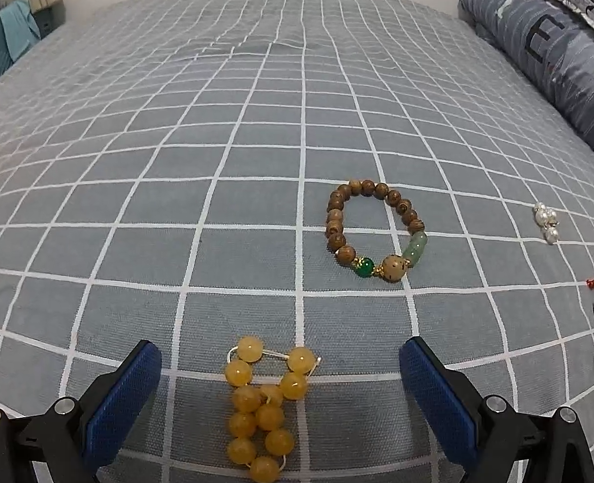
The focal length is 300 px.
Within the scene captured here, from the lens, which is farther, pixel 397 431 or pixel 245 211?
pixel 245 211

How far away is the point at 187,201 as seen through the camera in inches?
6.14

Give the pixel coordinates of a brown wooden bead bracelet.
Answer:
(372, 237)

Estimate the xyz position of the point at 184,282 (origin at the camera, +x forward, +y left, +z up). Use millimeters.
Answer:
(123, 49, -18)

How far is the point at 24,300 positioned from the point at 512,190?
0.34 m

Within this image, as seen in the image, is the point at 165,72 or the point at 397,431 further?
the point at 165,72

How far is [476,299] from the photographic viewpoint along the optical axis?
0.13m

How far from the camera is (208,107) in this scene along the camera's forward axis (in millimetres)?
236

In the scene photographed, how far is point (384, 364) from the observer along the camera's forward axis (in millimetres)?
106

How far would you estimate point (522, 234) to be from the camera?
6.43 inches

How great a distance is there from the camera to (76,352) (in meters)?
0.10

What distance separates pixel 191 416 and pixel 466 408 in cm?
9.0

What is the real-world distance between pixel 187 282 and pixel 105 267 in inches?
1.78

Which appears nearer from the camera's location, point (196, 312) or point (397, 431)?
point (397, 431)

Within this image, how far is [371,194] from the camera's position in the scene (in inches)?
6.62

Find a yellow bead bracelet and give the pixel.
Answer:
[265,413]

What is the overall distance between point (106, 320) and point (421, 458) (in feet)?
0.46

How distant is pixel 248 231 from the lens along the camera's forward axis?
0.14 m

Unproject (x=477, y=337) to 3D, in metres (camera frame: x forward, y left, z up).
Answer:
(0.115, -0.084, -0.043)
